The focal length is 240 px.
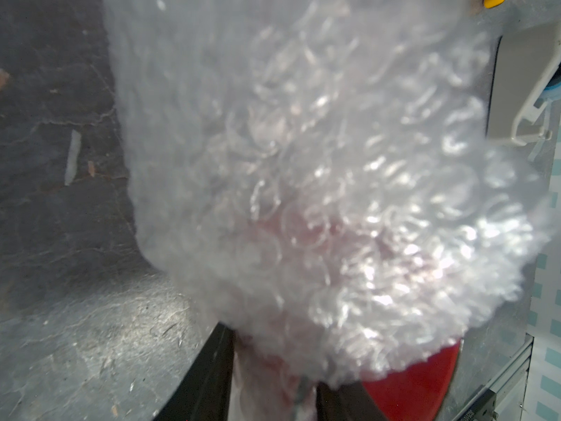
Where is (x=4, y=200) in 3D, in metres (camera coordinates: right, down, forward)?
(-0.105, -0.004, 0.083)

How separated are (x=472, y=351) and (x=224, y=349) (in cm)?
44.5

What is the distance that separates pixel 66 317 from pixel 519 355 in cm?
75.5

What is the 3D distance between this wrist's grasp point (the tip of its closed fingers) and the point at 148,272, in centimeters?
6.6

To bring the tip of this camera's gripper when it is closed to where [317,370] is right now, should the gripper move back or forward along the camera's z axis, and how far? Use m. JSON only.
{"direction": "back", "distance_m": 0.028}

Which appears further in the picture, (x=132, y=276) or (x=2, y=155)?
(x=132, y=276)

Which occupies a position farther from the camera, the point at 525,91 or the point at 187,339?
the point at 525,91

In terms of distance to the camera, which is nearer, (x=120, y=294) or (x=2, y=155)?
(x=2, y=155)

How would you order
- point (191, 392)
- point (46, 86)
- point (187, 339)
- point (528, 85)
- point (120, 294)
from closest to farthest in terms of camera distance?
point (191, 392), point (46, 86), point (120, 294), point (187, 339), point (528, 85)

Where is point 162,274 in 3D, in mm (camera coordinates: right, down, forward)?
(-61, 31, 118)

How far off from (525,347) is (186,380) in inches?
29.67

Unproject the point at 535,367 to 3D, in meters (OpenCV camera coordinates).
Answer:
(0.546, 0.315, 0.542)

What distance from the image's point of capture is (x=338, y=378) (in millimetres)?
66

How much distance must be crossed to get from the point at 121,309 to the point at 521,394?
81.6 centimetres

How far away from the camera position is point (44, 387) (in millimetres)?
98

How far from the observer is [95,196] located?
0.10m

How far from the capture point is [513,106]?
0.910 ft

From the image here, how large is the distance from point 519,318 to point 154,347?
0.66 metres

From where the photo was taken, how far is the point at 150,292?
0.382 feet

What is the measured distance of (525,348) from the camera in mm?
531

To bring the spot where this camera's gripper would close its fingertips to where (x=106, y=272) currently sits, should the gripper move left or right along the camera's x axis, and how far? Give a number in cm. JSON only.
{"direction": "left", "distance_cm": 7.5}

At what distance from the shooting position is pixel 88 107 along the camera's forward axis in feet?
0.30

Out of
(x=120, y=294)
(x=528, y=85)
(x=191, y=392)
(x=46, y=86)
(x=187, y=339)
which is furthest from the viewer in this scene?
(x=528, y=85)

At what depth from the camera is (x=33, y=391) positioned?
96 mm

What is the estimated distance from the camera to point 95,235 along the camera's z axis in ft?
0.33

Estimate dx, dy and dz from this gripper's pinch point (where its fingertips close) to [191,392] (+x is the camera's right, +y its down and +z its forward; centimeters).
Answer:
(-1.8, -0.4, -3.5)

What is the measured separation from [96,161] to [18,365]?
3.34 inches
